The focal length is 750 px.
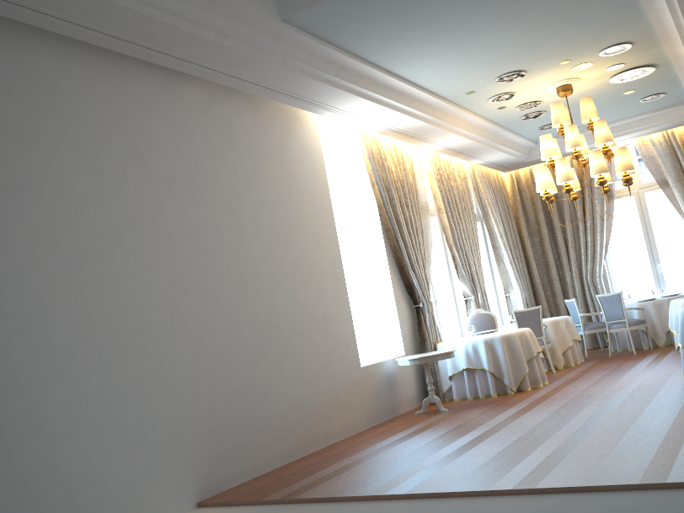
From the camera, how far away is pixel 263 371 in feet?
25.9

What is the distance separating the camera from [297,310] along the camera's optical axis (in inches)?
342

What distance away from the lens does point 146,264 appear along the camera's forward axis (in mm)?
6686

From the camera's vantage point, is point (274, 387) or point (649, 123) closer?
point (274, 387)

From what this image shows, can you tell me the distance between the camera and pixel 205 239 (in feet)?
24.5

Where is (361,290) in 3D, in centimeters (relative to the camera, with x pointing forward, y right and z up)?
(1126, 29, -50)

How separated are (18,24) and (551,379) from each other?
8.89m

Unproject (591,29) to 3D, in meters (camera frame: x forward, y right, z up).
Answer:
(9.11, 3.03, 2.75)

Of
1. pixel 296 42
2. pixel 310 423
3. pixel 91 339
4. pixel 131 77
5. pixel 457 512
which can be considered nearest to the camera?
pixel 457 512

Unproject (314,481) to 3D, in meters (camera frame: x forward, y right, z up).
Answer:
(6.73, -0.25, -2.01)

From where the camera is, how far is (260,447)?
299 inches

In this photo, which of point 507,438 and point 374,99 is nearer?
point 507,438

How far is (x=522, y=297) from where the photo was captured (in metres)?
15.3

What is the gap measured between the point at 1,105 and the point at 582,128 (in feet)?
38.6

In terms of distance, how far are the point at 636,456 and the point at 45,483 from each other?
4309mm

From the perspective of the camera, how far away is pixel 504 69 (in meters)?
10.0

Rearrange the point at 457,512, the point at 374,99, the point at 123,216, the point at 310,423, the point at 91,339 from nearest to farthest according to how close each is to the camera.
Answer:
the point at 457,512
the point at 91,339
the point at 123,216
the point at 310,423
the point at 374,99

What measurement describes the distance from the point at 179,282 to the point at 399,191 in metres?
5.31

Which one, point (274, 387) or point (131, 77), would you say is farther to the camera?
point (274, 387)

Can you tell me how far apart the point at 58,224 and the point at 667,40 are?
8106 mm

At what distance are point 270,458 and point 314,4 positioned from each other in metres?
4.53

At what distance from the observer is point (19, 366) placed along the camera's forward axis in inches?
211

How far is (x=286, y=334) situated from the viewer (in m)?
8.40
